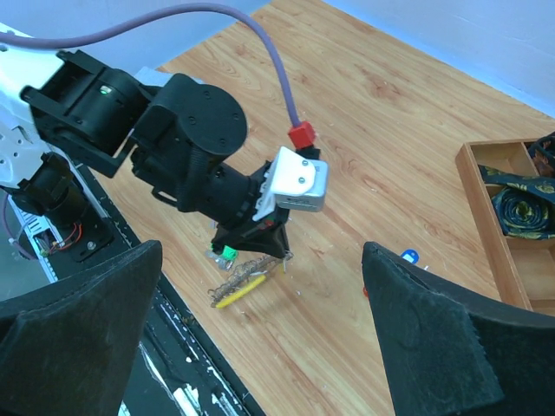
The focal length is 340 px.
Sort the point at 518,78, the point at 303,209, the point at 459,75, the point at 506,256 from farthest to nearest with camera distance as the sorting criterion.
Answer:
1. the point at 459,75
2. the point at 518,78
3. the point at 506,256
4. the point at 303,209

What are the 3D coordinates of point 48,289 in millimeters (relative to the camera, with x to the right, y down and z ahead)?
(-60, 22, 89)

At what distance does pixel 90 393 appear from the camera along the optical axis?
93 mm

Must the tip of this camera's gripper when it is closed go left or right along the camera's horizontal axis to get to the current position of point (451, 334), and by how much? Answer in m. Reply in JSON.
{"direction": "right", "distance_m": 0.047}

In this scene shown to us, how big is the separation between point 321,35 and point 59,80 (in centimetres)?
68.2

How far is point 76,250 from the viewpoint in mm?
564

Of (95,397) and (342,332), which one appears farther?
(342,332)

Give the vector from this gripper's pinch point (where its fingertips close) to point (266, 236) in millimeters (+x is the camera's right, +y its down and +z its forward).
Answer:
(-3, 14, 223)

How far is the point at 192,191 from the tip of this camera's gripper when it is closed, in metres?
0.166

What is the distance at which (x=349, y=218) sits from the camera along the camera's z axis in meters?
0.553

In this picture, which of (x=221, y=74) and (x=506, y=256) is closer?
(x=506, y=256)

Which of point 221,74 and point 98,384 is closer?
point 98,384

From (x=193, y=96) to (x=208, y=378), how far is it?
377 mm

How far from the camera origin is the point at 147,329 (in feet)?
1.618

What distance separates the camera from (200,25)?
34.33 inches

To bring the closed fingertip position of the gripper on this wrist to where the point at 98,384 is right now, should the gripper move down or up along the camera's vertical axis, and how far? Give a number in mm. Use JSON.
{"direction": "down", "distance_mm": 33}

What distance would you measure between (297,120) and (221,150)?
0.082m

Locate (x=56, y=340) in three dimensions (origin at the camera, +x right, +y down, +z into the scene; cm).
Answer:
(-5.1, 3.2, 7.8)

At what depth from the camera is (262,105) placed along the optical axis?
0.703 metres

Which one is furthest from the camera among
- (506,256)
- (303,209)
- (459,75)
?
(459,75)

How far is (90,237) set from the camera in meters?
0.574

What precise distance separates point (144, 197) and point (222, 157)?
41.4 centimetres

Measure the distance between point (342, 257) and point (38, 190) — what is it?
457 millimetres

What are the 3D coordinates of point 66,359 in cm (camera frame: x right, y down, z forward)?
(-5.2, 3.8, 8.2)

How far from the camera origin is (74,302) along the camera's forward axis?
0.278 ft

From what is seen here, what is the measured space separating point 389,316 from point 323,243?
42.3 centimetres

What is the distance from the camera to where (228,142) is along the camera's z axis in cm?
25.4
